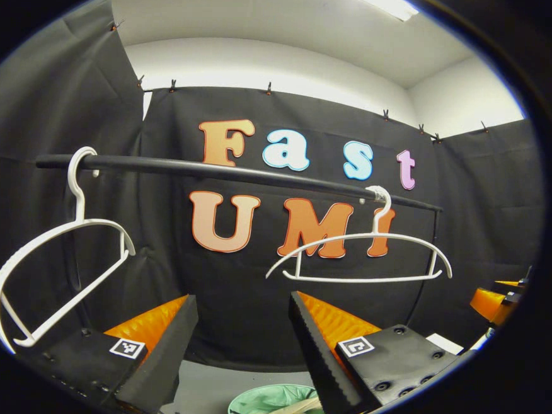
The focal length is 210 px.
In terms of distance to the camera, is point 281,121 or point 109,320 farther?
point 281,121

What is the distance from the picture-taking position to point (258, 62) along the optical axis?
1.088m

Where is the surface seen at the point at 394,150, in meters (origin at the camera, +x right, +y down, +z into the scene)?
(0.827, -0.426, 1.158)

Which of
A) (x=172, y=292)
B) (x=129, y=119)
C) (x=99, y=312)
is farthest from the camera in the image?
(x=172, y=292)

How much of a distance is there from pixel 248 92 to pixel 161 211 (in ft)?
3.086

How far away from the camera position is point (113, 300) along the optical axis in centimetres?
59.3

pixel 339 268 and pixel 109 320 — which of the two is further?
pixel 339 268

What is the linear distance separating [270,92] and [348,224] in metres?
0.997

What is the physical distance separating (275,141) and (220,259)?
0.765m

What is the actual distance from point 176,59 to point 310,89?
1.014 metres

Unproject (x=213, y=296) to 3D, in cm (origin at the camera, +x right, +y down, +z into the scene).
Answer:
(-32.3, 56.5, 97.1)

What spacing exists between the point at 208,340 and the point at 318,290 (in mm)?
791

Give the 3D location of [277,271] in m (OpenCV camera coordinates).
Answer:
(0.017, 0.384, 1.016)

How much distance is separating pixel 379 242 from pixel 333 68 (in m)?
1.532

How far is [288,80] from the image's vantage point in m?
1.119

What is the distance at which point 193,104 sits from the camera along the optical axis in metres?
0.965

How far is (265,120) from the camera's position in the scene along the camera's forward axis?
1.039 m

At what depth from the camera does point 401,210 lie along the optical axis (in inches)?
44.79

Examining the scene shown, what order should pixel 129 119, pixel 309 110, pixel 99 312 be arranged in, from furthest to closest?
pixel 309 110 → pixel 129 119 → pixel 99 312

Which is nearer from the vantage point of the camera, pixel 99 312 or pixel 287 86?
pixel 99 312

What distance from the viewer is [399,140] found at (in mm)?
1177

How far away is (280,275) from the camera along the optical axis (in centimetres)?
101.8

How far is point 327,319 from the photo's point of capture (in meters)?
0.101
